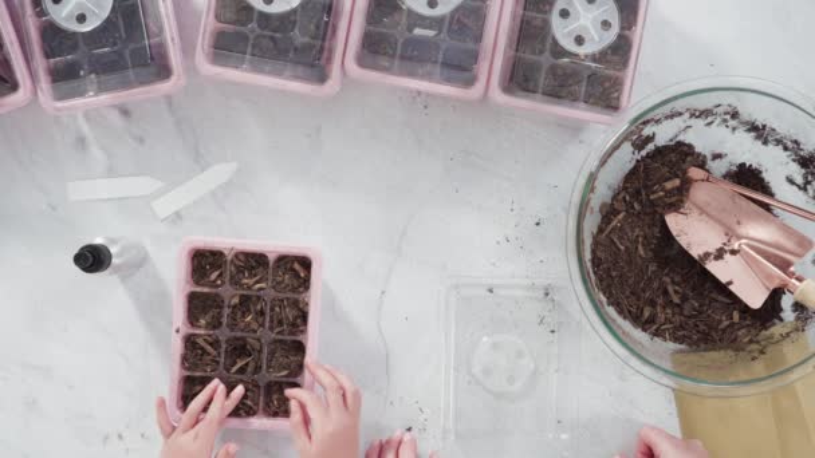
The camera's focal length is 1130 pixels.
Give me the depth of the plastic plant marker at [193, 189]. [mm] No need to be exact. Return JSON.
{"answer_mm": 1168}
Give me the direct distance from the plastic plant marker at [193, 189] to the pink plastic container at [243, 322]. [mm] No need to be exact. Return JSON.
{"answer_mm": 153}
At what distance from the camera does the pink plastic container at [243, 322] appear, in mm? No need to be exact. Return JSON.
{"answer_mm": 1119}
